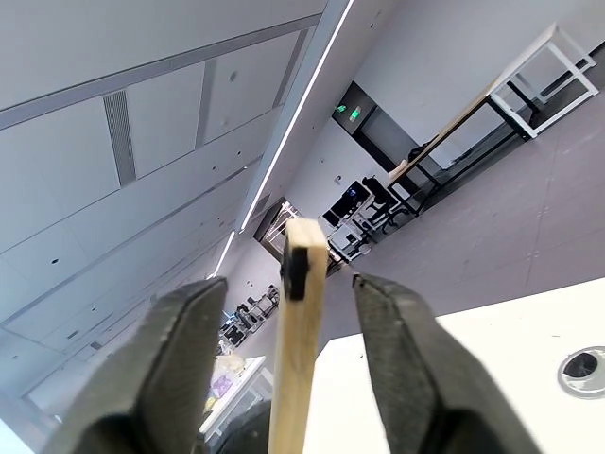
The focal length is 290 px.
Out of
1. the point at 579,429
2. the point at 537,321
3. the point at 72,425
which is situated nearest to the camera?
the point at 72,425

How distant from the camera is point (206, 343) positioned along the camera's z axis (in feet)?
0.272

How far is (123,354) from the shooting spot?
0.062 meters

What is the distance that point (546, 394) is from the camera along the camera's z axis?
0.291 m

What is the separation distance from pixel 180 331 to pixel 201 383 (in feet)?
0.070

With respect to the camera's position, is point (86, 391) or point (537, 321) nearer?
point (86, 391)

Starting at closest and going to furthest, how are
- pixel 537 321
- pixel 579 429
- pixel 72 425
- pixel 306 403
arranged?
pixel 72 425 → pixel 306 403 → pixel 579 429 → pixel 537 321

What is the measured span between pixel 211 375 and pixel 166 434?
0.086 ft

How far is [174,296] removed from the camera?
76 mm

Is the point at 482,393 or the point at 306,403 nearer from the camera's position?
the point at 482,393

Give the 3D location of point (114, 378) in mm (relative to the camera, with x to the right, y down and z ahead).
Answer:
(-37, 26, 58)

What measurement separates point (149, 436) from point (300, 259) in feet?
0.179

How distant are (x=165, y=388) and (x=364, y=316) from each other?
0.061m

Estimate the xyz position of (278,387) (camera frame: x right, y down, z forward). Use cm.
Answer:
(-0.8, 5.3, 11.1)

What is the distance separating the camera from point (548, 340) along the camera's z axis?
1.098 feet

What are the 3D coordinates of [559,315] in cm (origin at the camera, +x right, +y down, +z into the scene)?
(32.0, 8.2, 35.2)

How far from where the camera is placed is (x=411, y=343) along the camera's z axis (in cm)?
6.4

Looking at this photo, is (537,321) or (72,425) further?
(537,321)

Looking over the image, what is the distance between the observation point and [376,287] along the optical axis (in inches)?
3.35

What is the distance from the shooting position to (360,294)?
0.099m

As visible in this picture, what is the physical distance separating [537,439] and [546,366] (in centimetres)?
8.2

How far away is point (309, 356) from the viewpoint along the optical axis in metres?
0.105
